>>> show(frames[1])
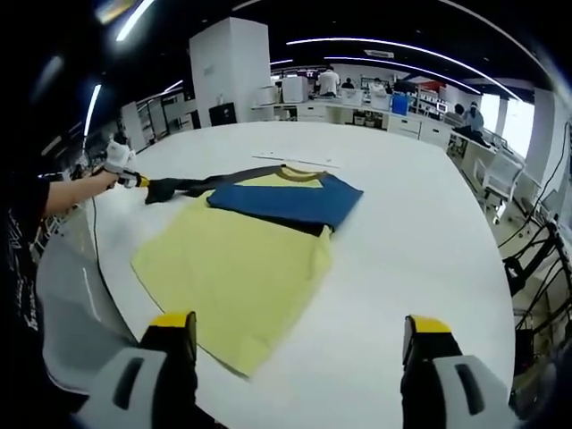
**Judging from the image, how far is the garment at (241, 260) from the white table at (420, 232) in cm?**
30.7

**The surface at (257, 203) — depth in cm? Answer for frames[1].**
36.5

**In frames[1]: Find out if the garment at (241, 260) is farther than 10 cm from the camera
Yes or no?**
yes

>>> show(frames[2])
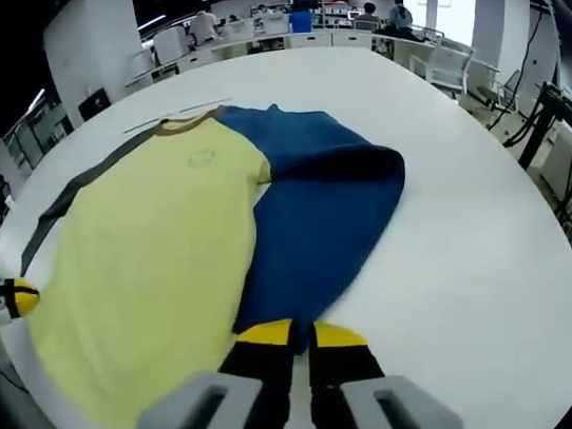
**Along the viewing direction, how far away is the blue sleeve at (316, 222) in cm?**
15.2

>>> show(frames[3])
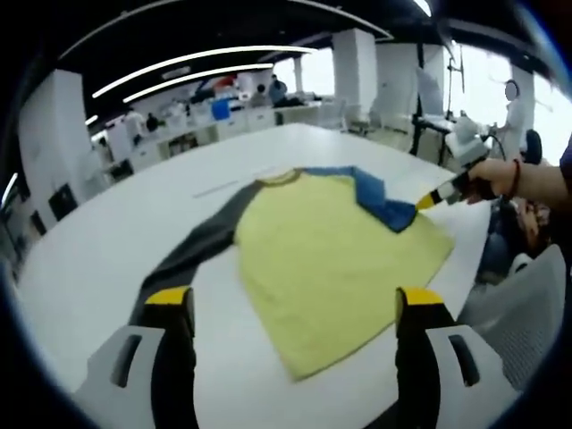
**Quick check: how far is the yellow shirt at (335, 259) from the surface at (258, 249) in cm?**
12.0

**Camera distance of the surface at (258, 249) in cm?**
29.0

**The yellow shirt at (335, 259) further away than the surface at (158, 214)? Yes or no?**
no

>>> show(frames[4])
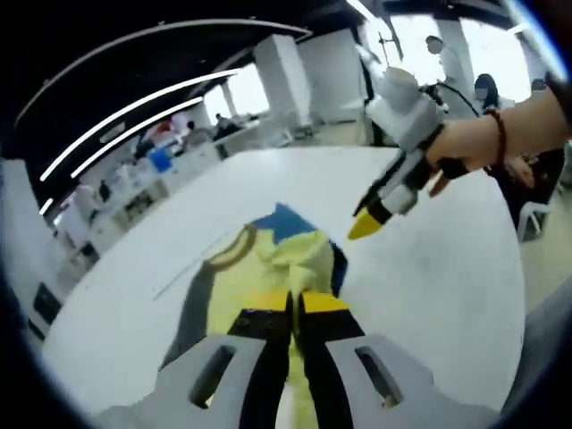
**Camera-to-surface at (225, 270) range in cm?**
29.7

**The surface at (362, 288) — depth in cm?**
21.0

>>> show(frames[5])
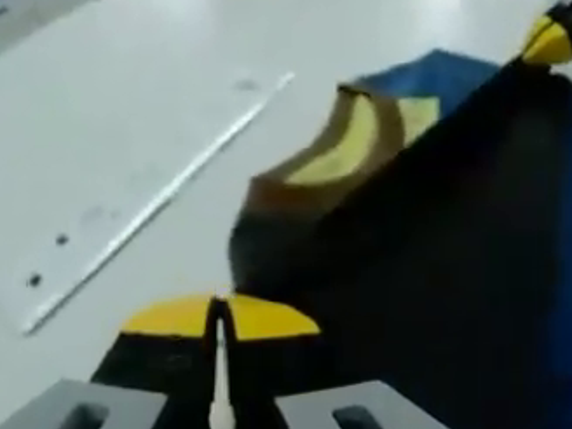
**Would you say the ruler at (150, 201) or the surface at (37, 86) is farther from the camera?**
surface at (37, 86)

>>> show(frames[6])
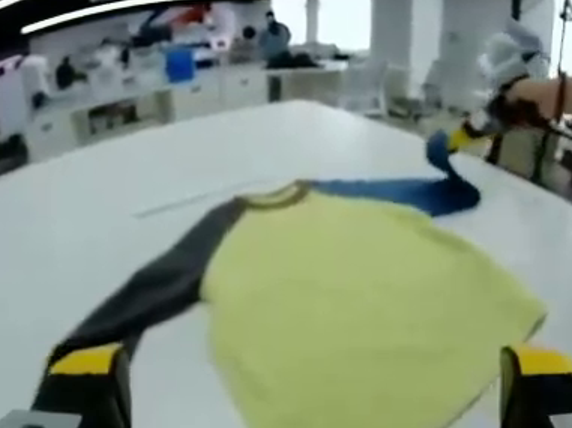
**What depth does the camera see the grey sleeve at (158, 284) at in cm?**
33.2

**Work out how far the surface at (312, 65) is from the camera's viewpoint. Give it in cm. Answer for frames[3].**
454.8

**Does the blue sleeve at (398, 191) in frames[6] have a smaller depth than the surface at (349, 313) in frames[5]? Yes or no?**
no

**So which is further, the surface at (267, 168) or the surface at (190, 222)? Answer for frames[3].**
surface at (267, 168)

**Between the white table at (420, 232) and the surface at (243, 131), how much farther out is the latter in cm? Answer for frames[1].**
67.2

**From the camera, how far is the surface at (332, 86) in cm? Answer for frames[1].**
338.4

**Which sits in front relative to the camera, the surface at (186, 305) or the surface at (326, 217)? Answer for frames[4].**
surface at (186, 305)

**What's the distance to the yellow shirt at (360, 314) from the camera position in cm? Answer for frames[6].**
30.1

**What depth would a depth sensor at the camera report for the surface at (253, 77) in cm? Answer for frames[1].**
231.2

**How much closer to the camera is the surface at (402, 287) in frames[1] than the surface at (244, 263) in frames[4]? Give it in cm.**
8.6

